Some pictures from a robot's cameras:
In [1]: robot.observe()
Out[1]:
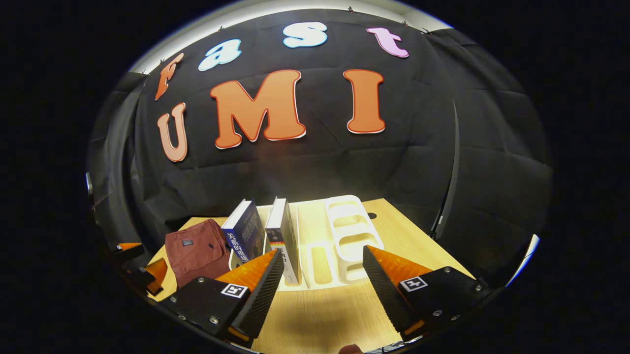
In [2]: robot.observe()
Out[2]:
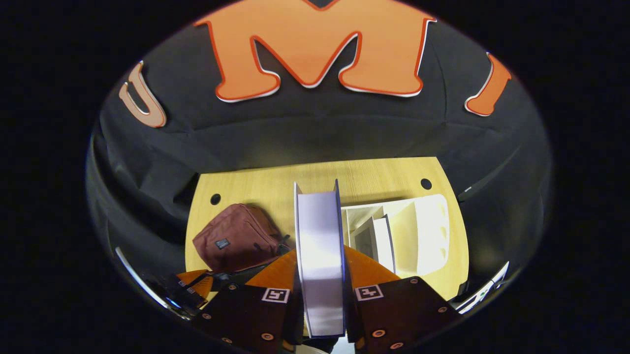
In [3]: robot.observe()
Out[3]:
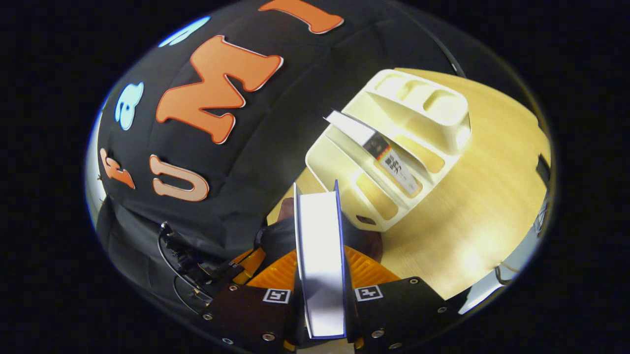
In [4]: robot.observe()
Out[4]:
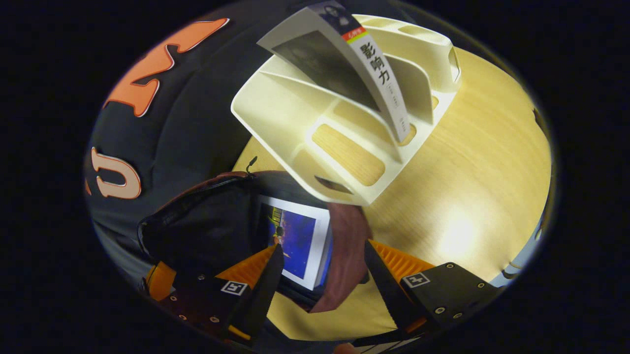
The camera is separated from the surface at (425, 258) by 15.9 cm.
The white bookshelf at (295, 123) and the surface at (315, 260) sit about 28.1 cm from each other.
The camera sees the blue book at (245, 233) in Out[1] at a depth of 31.0 cm.
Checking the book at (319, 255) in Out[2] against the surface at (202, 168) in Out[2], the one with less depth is the book at (319, 255) in Out[2].
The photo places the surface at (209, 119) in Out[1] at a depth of 46.6 cm.
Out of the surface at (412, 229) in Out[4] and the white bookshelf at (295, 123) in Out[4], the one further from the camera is the white bookshelf at (295, 123) in Out[4].
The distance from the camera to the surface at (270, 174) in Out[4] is 25.7 cm.
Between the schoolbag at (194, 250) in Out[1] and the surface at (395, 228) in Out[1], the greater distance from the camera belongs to the surface at (395, 228) in Out[1].
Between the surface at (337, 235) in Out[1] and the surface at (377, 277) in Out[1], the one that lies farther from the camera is the surface at (337, 235) in Out[1].
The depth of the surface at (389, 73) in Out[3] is 27.0 cm.
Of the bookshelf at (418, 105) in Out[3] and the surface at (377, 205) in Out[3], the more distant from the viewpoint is the surface at (377, 205) in Out[3].
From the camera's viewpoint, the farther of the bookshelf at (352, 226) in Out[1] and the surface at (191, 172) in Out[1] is the surface at (191, 172) in Out[1].
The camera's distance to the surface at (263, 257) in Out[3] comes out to 28.2 cm.
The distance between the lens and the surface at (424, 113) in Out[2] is 26.9 cm.
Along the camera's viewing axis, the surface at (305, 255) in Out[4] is 22.0 cm out.
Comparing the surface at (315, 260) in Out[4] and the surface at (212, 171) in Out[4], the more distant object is the surface at (212, 171) in Out[4].
